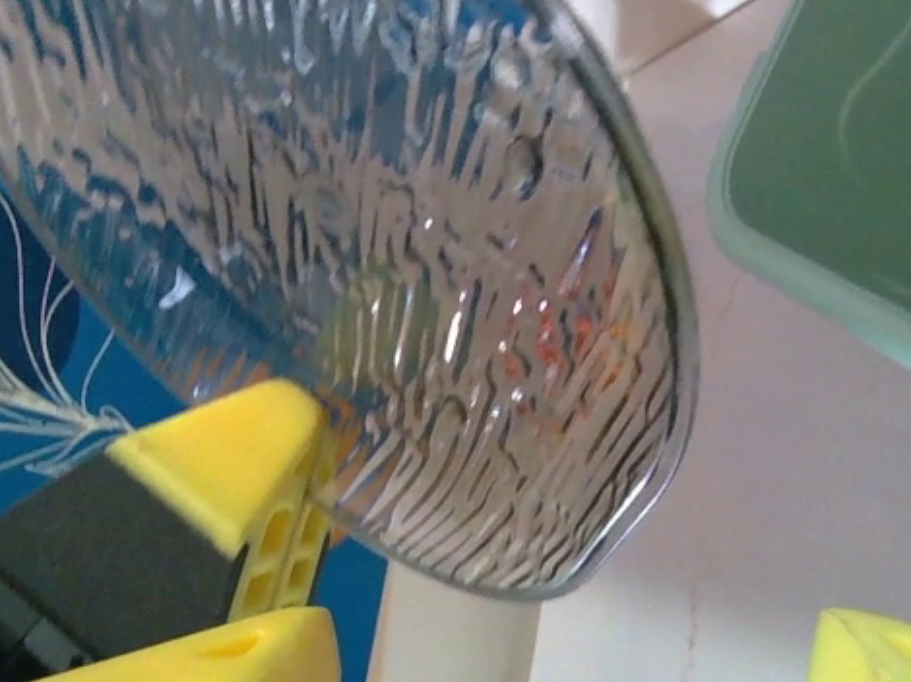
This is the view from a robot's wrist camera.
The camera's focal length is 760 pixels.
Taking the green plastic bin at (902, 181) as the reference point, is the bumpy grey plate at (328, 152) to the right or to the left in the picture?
left
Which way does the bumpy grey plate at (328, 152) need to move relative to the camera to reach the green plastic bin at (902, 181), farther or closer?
farther
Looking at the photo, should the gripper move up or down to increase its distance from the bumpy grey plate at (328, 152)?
down
